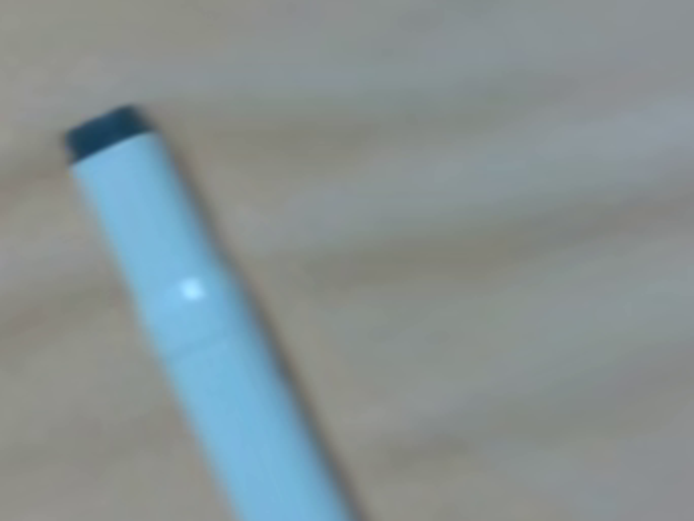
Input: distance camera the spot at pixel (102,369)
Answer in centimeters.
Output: approx. 20.0 centimeters
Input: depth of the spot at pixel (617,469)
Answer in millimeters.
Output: approx. 197 millimeters
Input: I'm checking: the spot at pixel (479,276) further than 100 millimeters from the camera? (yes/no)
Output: yes
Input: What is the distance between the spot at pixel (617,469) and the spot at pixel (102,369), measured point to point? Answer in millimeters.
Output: approx. 84 millimeters
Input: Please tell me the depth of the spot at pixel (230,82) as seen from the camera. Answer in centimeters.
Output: approx. 19.7 centimeters
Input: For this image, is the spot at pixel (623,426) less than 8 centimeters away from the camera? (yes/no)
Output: no
